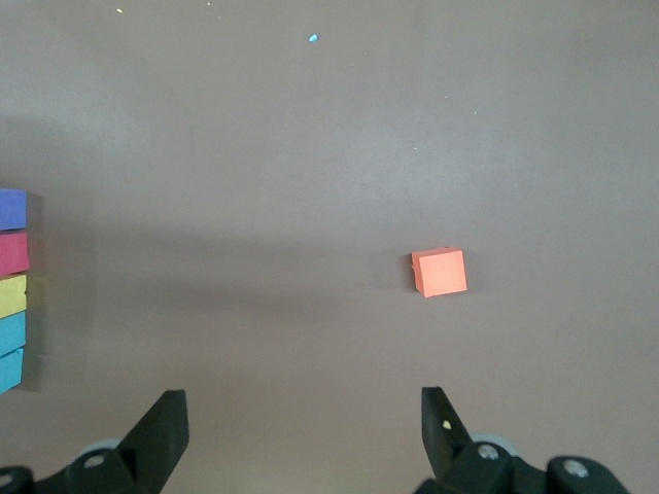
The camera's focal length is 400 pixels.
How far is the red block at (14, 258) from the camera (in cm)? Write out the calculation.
Physical size ≈ 6.1 cm
Endpoints: (14, 234), (14, 273)
Apparent size = 273 - 234 = 39 px
Distance = focal length * physical size / apparent size = 400 * 6.1 / 39 = 62.6 cm
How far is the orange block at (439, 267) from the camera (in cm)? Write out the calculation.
Physical size ≈ 6.3 cm
Endpoints: (436, 249), (443, 293)
Apparent size = sqrt((443 - 436)^2 + (293 - 249)^2) = 45 px
Distance = focal length * physical size / apparent size = 400 * 6.3 / 45 = 56.0 cm
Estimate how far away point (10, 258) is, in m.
0.599
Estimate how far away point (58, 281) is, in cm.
64.0
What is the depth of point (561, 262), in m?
0.616
